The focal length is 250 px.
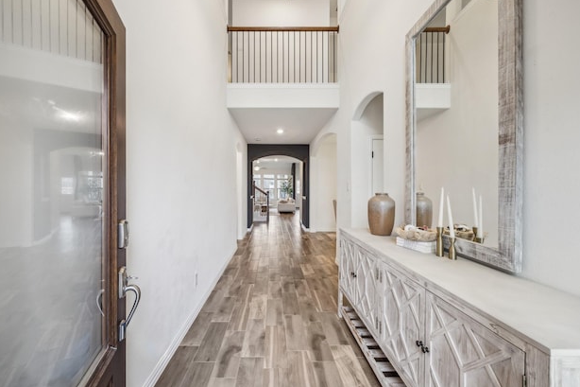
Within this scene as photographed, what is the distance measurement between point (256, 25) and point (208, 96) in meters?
4.23

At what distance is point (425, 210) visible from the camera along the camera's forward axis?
6.01 feet

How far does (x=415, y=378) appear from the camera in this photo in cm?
121

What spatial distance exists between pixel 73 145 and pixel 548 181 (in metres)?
1.74

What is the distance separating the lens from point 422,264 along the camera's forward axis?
51.9 inches

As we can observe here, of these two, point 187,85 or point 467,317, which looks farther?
point 187,85

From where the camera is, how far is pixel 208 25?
2.91 metres

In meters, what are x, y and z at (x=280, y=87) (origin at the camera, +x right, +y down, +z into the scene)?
(-0.16, -1.70, 4.04)

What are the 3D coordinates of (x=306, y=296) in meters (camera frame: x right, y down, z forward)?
(0.19, 1.19, 2.93)

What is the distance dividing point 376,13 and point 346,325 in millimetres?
3117

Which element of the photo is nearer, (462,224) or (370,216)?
(462,224)

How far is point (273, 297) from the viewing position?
114 inches

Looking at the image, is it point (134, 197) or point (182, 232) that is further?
point (182, 232)

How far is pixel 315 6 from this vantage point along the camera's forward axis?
5970 mm

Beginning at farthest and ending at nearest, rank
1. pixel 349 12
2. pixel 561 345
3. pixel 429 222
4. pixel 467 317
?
pixel 349 12
pixel 429 222
pixel 467 317
pixel 561 345

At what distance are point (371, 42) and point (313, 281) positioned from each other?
2963 mm

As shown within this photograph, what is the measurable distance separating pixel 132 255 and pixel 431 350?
153 centimetres

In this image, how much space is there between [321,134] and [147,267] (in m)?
4.41

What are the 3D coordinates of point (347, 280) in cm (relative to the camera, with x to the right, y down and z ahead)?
(52, 79, 231)

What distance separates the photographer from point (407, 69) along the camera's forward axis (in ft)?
6.48

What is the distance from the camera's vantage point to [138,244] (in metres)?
1.42

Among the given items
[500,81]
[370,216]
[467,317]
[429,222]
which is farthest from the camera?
[370,216]

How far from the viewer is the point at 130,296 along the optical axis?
1405 mm
